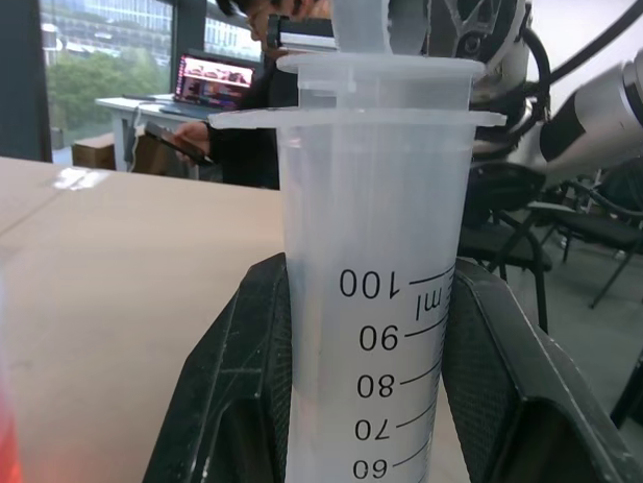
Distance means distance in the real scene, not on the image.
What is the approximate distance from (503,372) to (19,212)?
0.487 meters

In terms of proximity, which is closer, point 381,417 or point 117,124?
point 381,417

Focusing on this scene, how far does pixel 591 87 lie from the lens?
0.931 ft

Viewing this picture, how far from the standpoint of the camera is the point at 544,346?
0.063 metres

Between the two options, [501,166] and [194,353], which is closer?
[194,353]

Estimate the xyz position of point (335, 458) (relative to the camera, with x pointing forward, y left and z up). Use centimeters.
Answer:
(8.8, -0.3, -4.7)

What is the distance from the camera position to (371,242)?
0.073 metres

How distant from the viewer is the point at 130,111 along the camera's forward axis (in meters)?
1.179

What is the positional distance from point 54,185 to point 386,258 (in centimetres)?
54.1

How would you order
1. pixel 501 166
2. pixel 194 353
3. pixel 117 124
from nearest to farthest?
pixel 194 353 < pixel 501 166 < pixel 117 124

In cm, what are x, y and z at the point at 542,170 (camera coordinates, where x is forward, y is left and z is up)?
(30.7, -16.7, 5.4)

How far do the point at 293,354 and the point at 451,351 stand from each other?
3.3 centimetres

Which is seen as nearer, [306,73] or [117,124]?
[306,73]

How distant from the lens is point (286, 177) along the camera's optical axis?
3.12 inches

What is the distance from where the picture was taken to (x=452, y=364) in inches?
3.30

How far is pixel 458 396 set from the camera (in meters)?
0.080

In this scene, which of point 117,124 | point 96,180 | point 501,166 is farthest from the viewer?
point 117,124

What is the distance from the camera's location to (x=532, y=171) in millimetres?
306

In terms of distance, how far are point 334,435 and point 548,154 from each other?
0.295 meters

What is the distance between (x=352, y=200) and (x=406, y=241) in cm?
1.2

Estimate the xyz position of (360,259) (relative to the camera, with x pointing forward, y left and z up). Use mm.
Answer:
(74, -7, -3)

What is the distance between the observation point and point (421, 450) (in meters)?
0.091

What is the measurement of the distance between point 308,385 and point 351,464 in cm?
2.0
